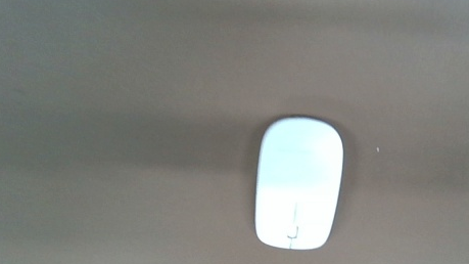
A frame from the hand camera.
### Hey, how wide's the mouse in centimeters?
about 5.9 centimetres

